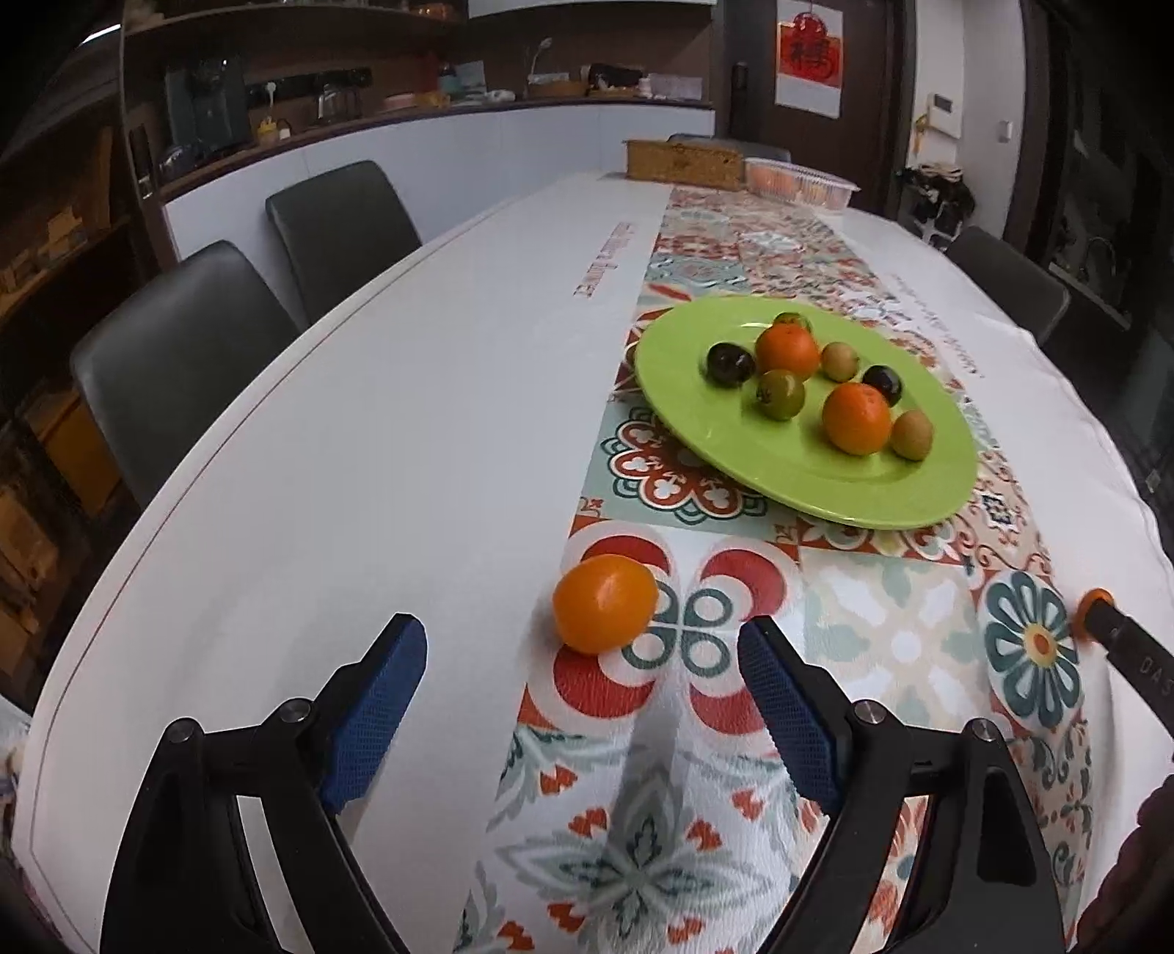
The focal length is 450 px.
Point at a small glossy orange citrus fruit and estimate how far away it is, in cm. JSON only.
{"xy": [605, 601], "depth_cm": 13.7}
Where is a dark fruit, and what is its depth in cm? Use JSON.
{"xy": [727, 362], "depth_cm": 23.4}
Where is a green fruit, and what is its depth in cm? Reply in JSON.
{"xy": [780, 389], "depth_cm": 21.3}
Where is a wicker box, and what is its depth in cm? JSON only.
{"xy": [687, 164], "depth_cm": 74.8}
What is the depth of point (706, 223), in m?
0.537
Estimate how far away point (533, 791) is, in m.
0.121
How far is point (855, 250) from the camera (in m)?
0.516
